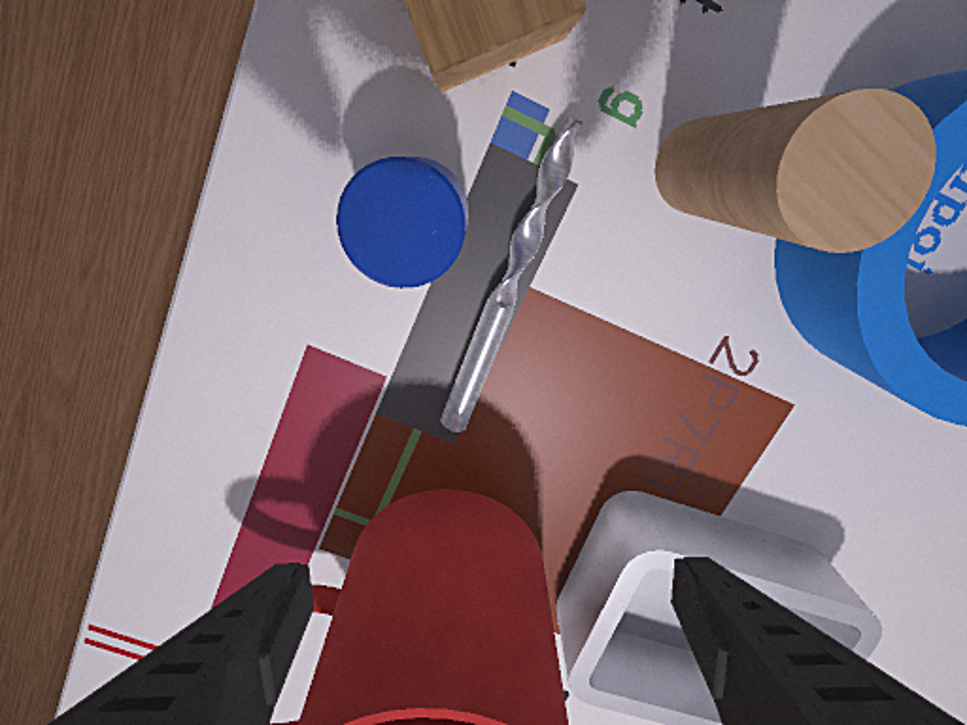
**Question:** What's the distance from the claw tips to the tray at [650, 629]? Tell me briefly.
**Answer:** Roughly 191 mm.

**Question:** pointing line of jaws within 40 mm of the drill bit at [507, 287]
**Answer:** yes

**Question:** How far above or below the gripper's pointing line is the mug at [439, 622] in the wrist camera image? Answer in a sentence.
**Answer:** Go 57 mm down.

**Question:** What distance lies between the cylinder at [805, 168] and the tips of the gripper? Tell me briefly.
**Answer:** Approximately 98 mm.

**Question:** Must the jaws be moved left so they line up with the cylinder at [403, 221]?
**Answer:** yes

